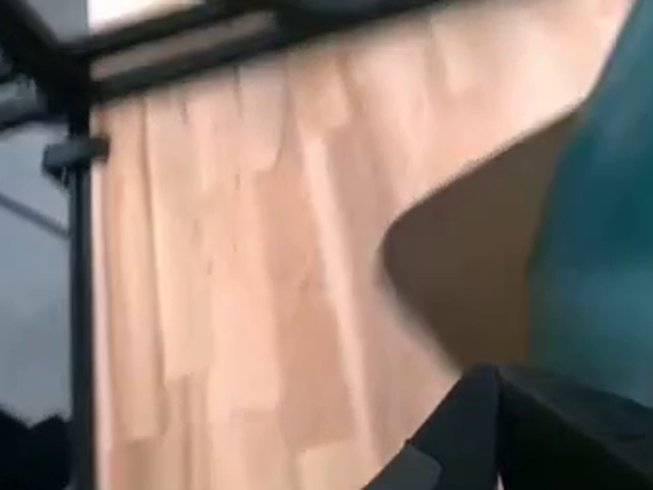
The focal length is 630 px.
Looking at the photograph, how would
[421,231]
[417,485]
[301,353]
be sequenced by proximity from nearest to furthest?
[417,485] < [421,231] < [301,353]

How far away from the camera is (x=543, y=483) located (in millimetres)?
62

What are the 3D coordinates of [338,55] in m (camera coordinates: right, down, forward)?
(0.013, -0.168, 0.570)

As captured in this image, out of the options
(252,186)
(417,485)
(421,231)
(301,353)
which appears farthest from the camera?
(252,186)

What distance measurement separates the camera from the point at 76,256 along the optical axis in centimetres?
55.0

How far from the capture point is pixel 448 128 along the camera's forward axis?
1.659 feet

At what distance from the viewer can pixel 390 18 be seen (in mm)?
568

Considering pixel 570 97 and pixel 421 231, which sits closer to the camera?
pixel 421 231

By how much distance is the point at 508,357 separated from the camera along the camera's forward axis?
189 mm

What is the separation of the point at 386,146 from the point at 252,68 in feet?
0.511

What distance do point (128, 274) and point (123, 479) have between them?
15.9 cm

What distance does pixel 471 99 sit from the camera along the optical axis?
512mm

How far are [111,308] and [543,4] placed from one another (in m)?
0.440

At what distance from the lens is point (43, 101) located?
1.973ft

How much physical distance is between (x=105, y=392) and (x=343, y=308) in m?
0.186

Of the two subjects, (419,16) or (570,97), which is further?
(419,16)

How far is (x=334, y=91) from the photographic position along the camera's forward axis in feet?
1.813

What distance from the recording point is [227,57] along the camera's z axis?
0.587 m

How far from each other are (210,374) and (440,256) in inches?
11.96

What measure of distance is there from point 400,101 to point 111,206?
258 mm

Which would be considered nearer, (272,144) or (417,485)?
(417,485)

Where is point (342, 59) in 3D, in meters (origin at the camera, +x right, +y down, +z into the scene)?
(0.016, -0.163, 0.566)

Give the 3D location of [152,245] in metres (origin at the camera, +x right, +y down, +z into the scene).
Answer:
(-0.137, 0.001, 0.536)
